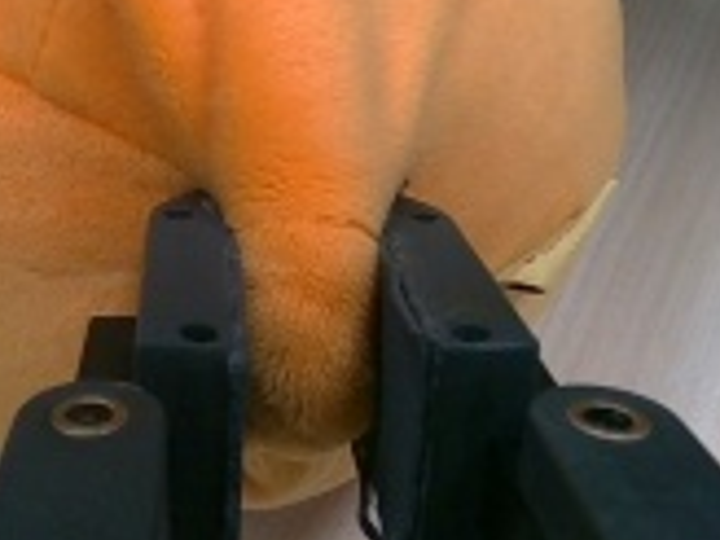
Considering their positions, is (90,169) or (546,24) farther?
(546,24)

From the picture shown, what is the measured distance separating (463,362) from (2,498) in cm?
3.6

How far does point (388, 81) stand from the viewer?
93 millimetres

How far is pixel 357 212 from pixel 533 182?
0.130ft

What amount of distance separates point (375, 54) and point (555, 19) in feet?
0.166

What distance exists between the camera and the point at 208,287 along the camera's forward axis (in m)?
0.082

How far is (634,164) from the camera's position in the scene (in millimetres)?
218

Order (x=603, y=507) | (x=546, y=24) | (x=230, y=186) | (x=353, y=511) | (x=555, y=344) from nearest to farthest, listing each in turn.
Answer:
1. (x=603, y=507)
2. (x=230, y=186)
3. (x=546, y=24)
4. (x=353, y=511)
5. (x=555, y=344)

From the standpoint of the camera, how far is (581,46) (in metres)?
0.136

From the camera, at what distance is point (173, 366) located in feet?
0.243

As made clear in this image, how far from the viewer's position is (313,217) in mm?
90

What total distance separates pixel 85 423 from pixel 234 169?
0.031 meters

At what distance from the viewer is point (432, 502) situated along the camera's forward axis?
0.082 m

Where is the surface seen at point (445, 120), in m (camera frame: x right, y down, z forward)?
(0.009, -0.016, 0.102)

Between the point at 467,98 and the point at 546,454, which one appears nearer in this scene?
the point at 546,454

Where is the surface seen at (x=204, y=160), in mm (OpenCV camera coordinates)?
(-16, -11, 92)

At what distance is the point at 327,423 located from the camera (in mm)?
94

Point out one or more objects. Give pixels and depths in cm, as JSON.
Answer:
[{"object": "orange plush toy", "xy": [160, 46], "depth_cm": 9.2}]
